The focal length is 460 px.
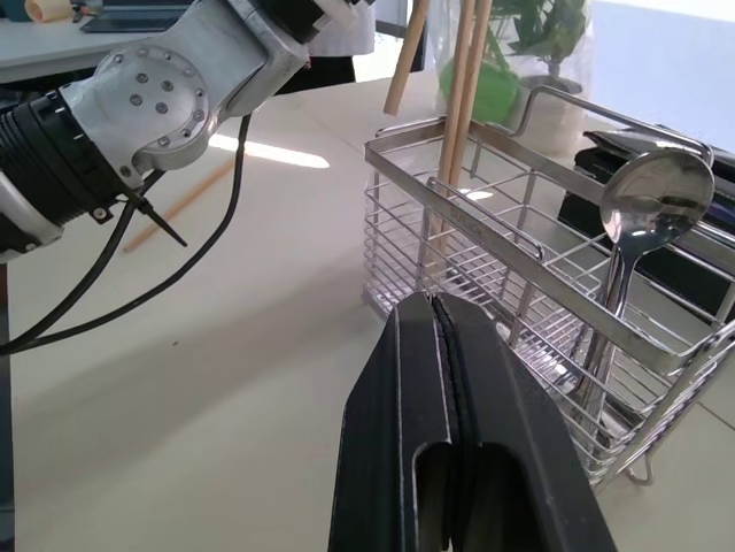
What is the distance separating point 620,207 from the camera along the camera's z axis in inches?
8.59

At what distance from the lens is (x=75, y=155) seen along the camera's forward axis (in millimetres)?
205

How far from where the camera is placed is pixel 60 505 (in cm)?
24.8

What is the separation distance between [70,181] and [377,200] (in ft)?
0.588

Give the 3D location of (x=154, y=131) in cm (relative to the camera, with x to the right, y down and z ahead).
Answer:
(-10.0, -7.0, 21.4)

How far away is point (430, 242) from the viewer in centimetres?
30.1

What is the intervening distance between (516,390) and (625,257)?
7.55 inches

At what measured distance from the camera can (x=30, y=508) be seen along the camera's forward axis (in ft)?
0.809

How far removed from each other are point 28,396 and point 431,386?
339mm

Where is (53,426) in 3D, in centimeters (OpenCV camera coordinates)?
(-19.7, 9.5, 28.4)

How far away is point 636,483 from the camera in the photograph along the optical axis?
0.863ft

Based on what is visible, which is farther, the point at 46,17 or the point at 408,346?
the point at 46,17

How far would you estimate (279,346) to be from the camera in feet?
1.110

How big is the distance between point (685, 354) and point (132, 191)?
25.5 centimetres

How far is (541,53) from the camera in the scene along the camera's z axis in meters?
0.543

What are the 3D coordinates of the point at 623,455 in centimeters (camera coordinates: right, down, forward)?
(13.7, 9.4, 23.5)

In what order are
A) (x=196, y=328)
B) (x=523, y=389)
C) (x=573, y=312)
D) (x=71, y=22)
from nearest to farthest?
(x=523, y=389) < (x=573, y=312) < (x=196, y=328) < (x=71, y=22)

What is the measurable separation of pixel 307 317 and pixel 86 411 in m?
0.163

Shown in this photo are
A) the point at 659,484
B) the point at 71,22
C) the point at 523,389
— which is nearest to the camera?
the point at 523,389

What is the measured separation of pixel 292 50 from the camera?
0.742ft

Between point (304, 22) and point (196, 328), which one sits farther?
point (196, 328)

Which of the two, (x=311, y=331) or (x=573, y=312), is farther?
(x=311, y=331)

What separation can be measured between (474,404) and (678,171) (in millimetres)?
202
